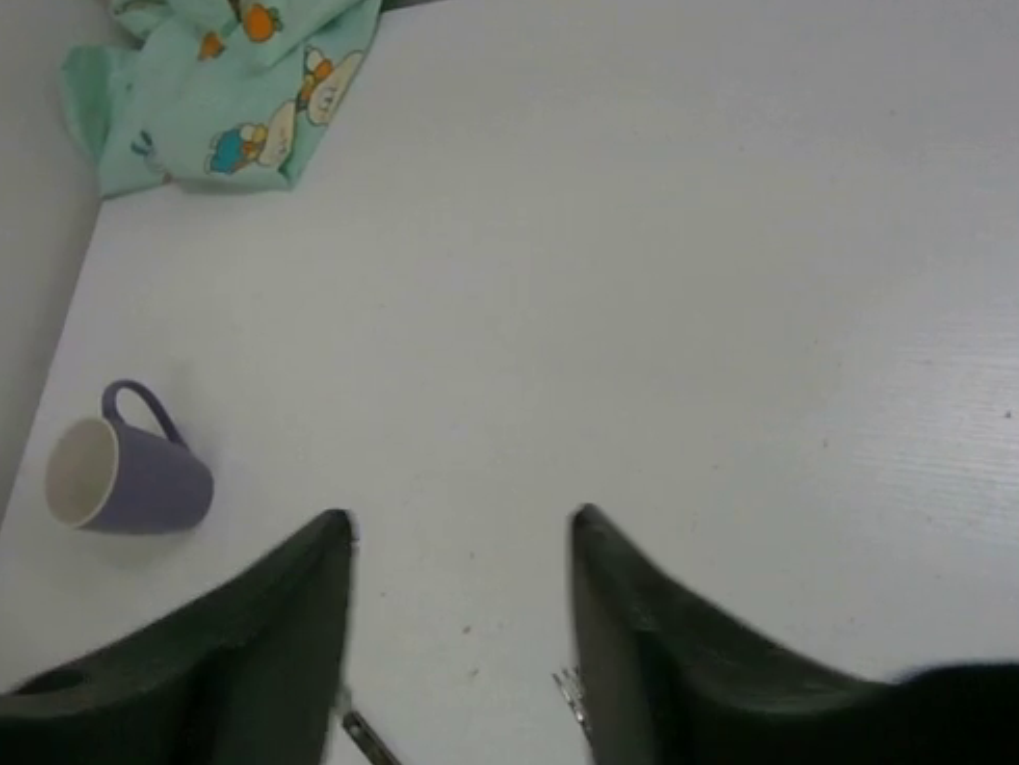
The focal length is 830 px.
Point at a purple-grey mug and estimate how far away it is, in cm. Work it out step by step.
Position in the image: (117, 479)
Opposite edges: (73, 424), (177, 528)
Size in the image = √((177 − 73)² + (528 − 424)²) = 147 px
Actual size ≈ 10.9 cm
Distance from the camera = focal length × actual size / size in the image = 830 × 10.9 / 147 = 61.5 cm
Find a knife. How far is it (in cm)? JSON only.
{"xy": [356, 728], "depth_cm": 53.2}
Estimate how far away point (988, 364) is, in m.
0.41
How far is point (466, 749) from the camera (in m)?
0.50
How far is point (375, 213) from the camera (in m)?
0.65
